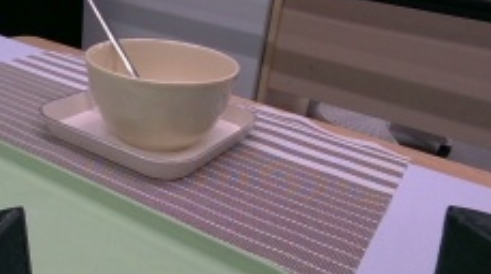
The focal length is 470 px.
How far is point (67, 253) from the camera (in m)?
0.254
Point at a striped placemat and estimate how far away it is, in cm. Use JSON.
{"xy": [288, 195], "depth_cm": 34.1}
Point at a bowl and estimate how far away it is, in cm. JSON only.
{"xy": [164, 108], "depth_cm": 33.1}
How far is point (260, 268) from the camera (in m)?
0.249
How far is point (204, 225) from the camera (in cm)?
29.6
